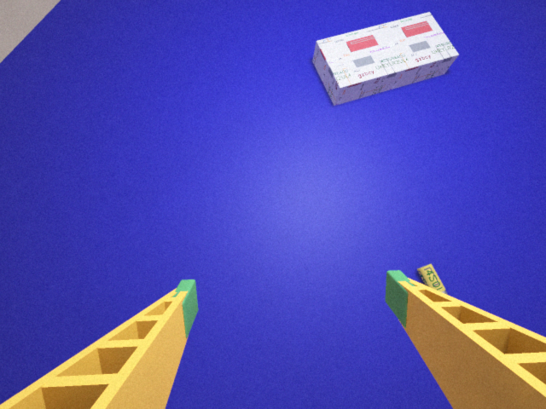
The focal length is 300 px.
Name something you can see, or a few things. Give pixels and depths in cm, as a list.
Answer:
- box (382,57): 44.7 cm
- battery (431,278): 36.7 cm

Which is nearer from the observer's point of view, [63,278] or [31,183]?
[63,278]

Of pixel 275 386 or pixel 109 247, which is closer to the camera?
pixel 275 386

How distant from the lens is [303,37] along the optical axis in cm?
51.1

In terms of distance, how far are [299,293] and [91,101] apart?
42.1cm

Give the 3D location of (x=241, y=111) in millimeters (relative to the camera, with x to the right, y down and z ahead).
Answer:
(-49, -144, 461)

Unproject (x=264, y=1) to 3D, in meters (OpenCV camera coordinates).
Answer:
(-0.015, -0.365, 0.537)

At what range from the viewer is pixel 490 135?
455 millimetres

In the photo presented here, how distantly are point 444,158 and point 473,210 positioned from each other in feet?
0.271

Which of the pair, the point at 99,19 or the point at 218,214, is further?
the point at 99,19

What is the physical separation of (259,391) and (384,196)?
0.292 m

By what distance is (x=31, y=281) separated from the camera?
37.3 centimetres

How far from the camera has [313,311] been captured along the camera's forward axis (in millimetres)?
368

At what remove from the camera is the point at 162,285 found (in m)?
0.375

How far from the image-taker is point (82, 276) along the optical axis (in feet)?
1.236

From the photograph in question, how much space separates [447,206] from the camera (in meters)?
0.416

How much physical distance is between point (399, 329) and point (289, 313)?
0.135 meters

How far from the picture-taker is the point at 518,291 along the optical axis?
381mm
